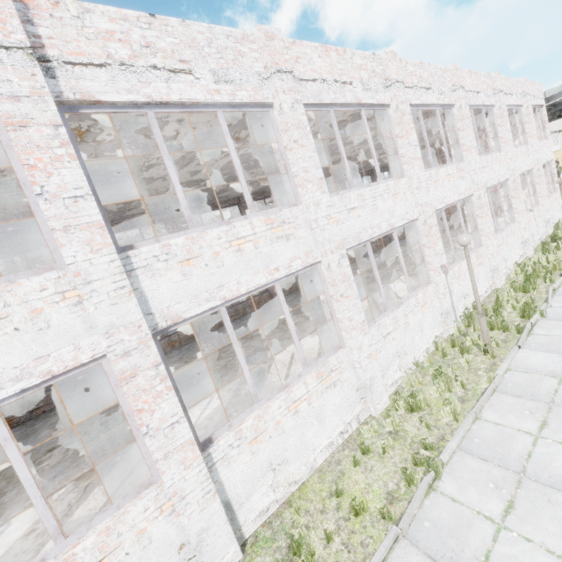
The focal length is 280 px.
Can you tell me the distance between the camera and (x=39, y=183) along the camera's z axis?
354 centimetres

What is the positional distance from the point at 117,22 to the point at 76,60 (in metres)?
0.98

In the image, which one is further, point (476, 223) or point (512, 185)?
point (512, 185)

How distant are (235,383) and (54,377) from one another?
17.2 feet

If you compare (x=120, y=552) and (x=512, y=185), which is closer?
(x=120, y=552)

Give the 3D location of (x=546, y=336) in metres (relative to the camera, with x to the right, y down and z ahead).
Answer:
(7.35, 1.54, 7.77)

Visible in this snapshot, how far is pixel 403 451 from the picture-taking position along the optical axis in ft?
18.8

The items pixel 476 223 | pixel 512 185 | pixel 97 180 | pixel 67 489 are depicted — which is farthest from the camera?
pixel 512 185

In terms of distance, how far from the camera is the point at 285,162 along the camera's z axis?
6.18m

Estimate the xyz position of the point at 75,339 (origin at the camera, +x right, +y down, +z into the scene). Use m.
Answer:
(-2.80, 0.79, 3.82)

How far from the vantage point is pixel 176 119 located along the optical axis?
5969 millimetres

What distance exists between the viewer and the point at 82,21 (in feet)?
13.4

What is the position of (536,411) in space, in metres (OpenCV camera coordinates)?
(5.13, 2.61, 5.63)

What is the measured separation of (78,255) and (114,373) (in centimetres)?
178

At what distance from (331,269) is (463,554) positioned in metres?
4.93

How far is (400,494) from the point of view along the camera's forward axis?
193 inches

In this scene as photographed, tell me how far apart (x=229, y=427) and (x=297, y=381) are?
5.33 feet

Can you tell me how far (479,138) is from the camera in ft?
70.1

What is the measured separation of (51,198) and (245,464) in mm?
5176

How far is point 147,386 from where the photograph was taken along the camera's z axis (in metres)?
4.09

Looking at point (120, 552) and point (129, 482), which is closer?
point (120, 552)

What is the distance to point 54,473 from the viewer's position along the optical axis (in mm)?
6832

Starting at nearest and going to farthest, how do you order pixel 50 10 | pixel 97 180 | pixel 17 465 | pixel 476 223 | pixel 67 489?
pixel 17 465, pixel 50 10, pixel 67 489, pixel 97 180, pixel 476 223
